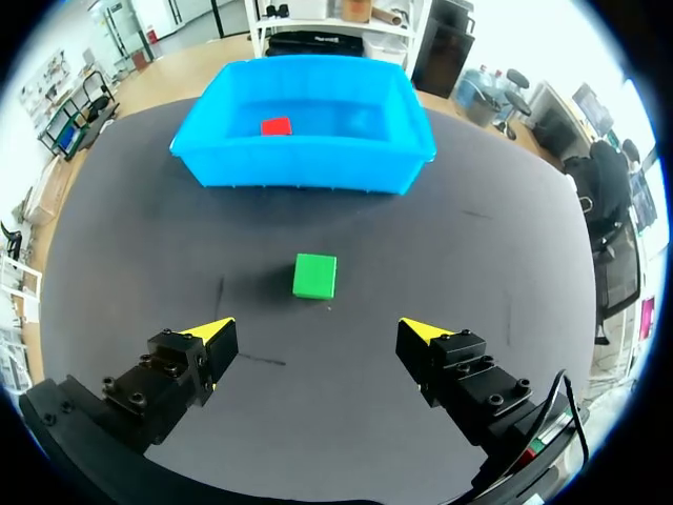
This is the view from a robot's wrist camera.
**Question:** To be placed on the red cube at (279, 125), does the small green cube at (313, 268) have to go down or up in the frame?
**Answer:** up

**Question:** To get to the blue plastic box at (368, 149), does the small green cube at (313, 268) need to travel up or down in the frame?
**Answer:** up

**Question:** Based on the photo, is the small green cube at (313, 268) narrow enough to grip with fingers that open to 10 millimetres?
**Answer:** no

